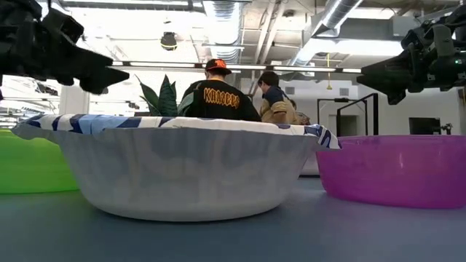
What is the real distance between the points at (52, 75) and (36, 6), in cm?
13.8
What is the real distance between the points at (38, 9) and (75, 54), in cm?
15.0
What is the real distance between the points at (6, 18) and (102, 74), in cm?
15.2
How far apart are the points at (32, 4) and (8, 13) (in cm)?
3.9
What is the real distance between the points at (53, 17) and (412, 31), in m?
0.601
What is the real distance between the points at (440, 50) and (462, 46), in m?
0.150
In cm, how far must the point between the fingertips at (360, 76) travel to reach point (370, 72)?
2.8
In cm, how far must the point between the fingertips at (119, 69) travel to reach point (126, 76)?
3.0
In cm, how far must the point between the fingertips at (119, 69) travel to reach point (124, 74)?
3.0
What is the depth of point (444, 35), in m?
0.329
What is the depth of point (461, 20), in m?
0.397
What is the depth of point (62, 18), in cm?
38.2
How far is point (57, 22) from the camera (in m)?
0.381
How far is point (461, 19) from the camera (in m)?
0.397
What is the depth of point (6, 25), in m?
0.374
